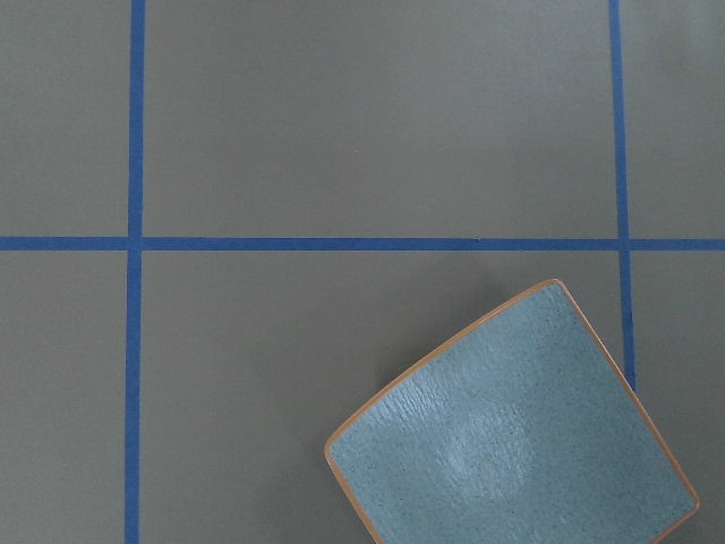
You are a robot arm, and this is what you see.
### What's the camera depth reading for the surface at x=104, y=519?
Around 381 millimetres.

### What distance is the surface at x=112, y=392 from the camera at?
Estimated at 386 millimetres.

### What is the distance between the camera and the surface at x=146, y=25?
Close to 405 millimetres.

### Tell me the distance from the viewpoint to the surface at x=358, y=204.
It's 424 millimetres away.

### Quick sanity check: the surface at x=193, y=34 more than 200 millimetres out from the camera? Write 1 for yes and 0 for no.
1

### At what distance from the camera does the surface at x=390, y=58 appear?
The surface at x=390, y=58 sits about 435 millimetres away.

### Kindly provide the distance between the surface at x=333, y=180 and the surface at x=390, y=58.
Looks like 114 millimetres.

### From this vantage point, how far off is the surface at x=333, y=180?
The camera is 422 millimetres from the surface at x=333, y=180.

